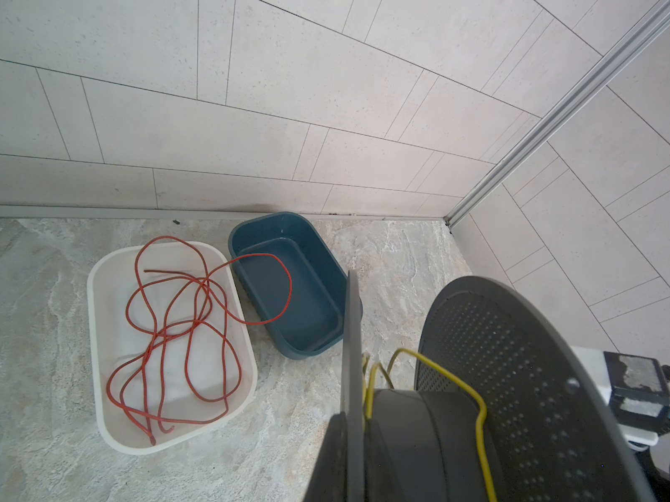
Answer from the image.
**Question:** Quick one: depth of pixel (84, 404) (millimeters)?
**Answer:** 340 millimeters.

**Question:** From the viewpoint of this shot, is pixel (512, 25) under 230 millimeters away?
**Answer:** No.

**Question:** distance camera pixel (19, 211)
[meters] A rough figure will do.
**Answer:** 0.44 meters.

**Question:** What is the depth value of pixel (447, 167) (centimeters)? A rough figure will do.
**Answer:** 71 centimeters.

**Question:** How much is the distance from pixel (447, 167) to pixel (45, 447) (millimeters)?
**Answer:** 823 millimeters.

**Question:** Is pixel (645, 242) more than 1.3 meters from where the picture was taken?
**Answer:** No.

